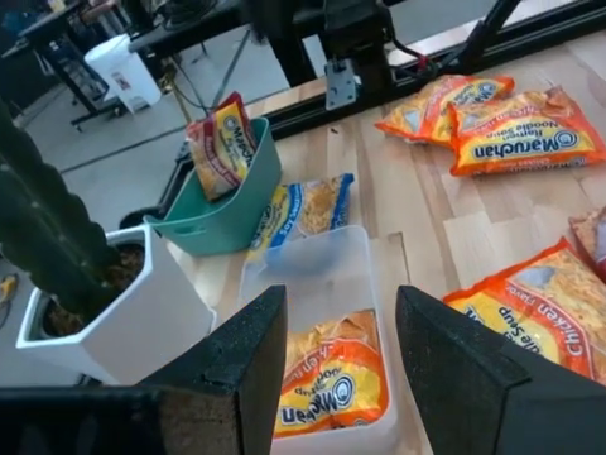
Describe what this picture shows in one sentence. A dark gripper hovers over a wooden tabletop with several packets of ramen noodles, some of them in plastic bins, and a potted cactus off to the left.
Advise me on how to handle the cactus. Hold it by its white pot and keep clear of the stem, which may have spines.
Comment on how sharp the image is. The image is somewhat soft, though the large print on the packets is still readable.
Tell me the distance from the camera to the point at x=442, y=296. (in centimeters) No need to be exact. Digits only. 37
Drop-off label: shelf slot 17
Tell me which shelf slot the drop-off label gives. The label gives shelf slot 17.
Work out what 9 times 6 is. 9 times 6 is 54.
